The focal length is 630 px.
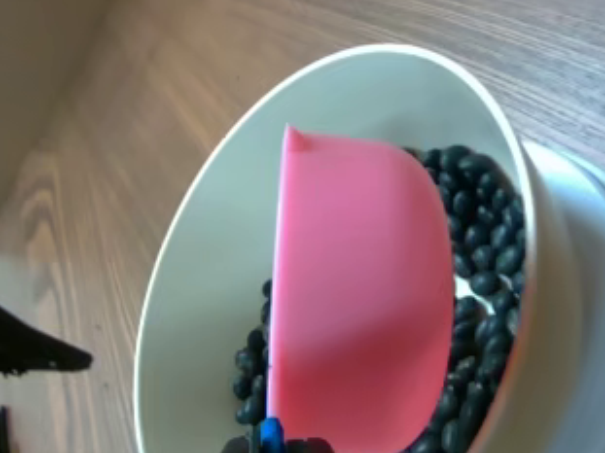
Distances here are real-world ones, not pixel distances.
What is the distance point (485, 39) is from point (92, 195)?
1.480 feet

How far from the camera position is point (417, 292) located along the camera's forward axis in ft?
0.404

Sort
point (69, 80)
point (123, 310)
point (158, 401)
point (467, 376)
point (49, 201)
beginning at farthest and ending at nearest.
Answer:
point (69, 80), point (49, 201), point (123, 310), point (158, 401), point (467, 376)

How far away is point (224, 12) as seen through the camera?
548 mm

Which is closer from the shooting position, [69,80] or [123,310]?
[123,310]

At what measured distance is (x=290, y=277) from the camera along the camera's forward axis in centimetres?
11.8

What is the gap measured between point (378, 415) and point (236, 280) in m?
0.152

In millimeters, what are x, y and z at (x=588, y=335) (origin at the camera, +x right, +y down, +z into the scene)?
(80, 31, 179)

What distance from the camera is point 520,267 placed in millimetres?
193

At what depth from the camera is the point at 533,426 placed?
15.4 centimetres

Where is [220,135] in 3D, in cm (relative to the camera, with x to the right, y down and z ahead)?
(-6.2, -6.9, 47.7)

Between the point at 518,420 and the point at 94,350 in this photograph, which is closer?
the point at 518,420

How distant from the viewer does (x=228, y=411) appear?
24.8 centimetres

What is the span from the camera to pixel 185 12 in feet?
2.017

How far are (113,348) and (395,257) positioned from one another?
416 mm

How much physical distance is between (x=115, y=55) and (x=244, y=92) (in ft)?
1.084

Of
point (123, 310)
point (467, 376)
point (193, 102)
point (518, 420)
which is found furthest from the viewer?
point (193, 102)

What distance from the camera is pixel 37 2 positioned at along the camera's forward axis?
31.83 inches

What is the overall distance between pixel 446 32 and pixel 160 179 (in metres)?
0.285

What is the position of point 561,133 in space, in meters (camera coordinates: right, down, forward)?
(0.105, -0.038, 0.262)

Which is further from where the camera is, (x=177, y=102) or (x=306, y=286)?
(x=177, y=102)

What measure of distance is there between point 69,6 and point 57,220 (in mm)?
313

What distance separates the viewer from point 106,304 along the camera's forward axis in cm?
52.9
